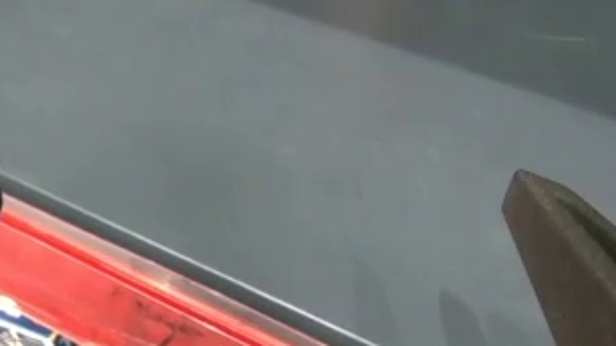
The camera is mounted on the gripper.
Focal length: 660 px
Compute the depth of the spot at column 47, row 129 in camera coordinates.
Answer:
27.0 cm.
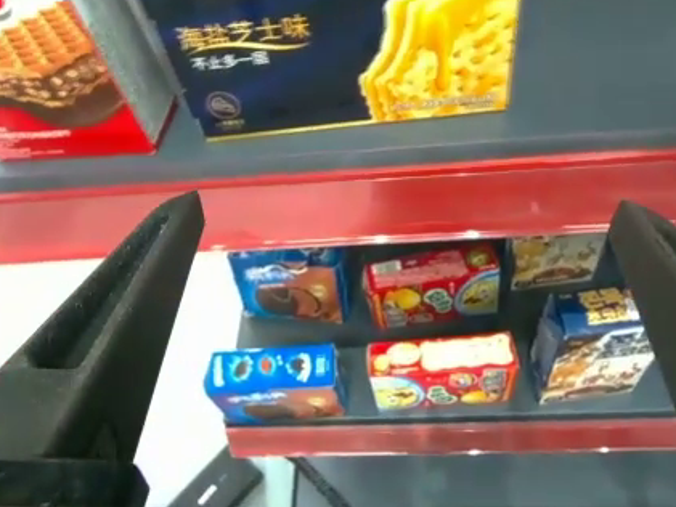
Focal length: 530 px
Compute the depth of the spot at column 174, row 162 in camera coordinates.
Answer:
27.1 cm.
